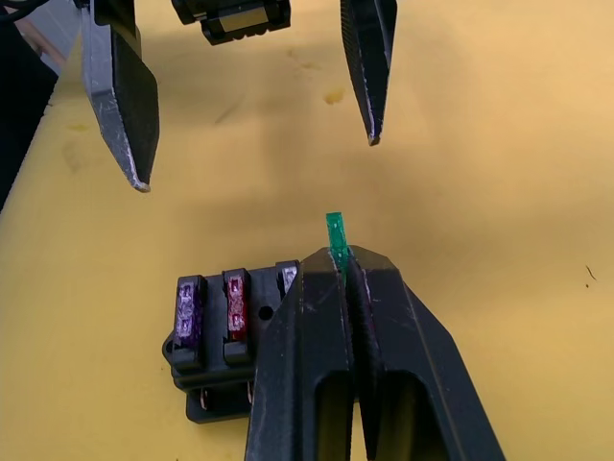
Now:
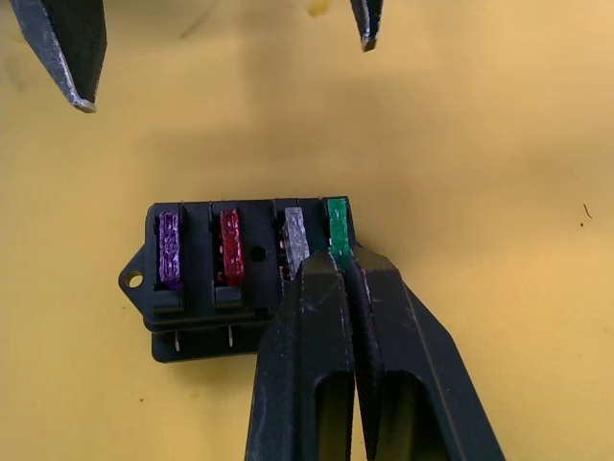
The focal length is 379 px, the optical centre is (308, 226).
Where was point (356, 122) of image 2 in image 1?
[371, 194]
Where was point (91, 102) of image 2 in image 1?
[147, 184]
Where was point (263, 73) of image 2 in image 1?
[286, 152]
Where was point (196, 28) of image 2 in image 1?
[227, 115]
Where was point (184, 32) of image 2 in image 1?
[217, 118]
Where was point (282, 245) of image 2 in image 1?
hidden
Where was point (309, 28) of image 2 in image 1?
[326, 113]
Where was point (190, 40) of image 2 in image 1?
[222, 125]
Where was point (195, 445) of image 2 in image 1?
out of view
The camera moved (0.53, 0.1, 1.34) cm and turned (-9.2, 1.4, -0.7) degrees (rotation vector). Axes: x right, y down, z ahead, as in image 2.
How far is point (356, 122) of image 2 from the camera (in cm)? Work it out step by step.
Match in image 1: (371, 194)
Lens distortion: small
Without the rotation = (371, 194) rotated by (9.2, -1.4, 0.7) degrees = (364, 132)
Shift in y = 132 − 122 = 10 px
Pixels from centre = 132 − 226 = -94 px
Depth = (focal length × move down − pixels from centre × move ahead) ÷ shift = (379 × 0.1 − (-94) × 1.34) ÷ 10 = (37.9 − (-125.96)) ÷ 10 = 163.86 ÷ 10 = 16.4 cm
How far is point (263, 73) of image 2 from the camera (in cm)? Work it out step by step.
Match in image 1: (286, 152)
Lens distortion: small
Without the rotation = (286, 152) rotated by (9.2, -1.4, 0.7) degrees = (277, 86)
Shift in x = 277 − 263 = 14 px
Pixels from centre = 277 − 308 = -31 px
Depth = (focal length × move right − pixels from centre × move ahead) ÷ shift = (379 × 0.53 − (-31) × 1.34) ÷ 14 = (200.87 − (-41.54)) ÷ 14 = 242.41 ÷ 14 = 17.3 cm
